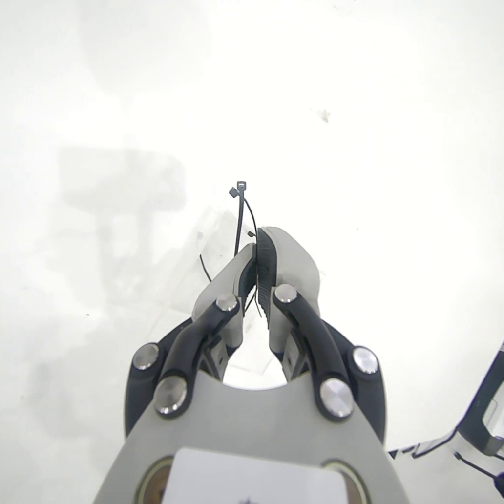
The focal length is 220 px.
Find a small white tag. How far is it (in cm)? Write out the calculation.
Pixel: (207, 482)
Edges: (168, 481), (344, 481)
Apparent size = 344 - 168 = 176 px
True size ≈ 3.6 cm
Depth = focal length × true size / apparent size = 220 × 3.6 / 176 = 4.5 cm
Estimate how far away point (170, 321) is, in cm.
17.9
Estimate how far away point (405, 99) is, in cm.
19.3
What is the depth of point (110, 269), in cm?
15.4
